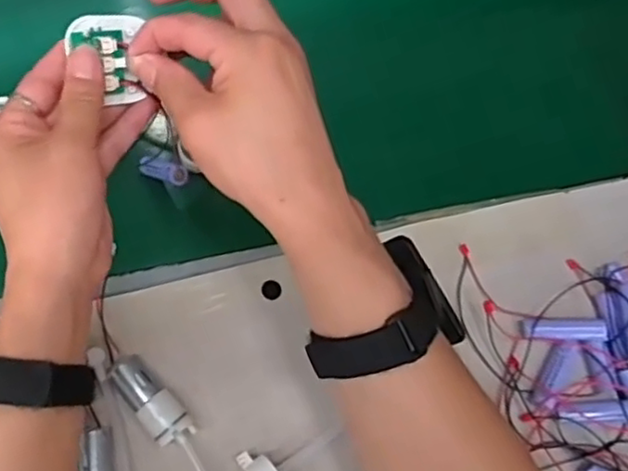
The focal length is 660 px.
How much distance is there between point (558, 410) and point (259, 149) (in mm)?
280

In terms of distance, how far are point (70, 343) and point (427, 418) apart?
0.186 metres

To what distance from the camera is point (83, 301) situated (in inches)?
12.80

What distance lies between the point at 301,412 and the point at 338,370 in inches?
3.59

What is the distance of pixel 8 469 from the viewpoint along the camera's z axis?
27.9cm

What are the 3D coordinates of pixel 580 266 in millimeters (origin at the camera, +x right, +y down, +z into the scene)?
(182, 23, 519)

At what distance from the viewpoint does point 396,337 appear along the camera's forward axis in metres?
0.345

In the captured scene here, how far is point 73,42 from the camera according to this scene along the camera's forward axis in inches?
13.48

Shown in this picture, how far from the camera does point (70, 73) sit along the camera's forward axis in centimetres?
34.0

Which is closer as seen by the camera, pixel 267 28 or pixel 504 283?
pixel 267 28

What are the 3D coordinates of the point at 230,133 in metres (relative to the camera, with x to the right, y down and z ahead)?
(-0.044, -0.049, 0.322)

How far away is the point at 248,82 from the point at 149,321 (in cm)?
19.1

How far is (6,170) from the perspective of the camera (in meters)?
0.313

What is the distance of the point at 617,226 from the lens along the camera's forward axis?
537 millimetres

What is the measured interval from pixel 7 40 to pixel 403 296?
1.520 feet

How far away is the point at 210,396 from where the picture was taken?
431 millimetres

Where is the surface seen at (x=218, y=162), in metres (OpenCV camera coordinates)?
(-0.051, -0.036, 0.328)

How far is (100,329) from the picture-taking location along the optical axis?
0.414 meters

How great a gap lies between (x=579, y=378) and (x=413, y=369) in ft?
0.631
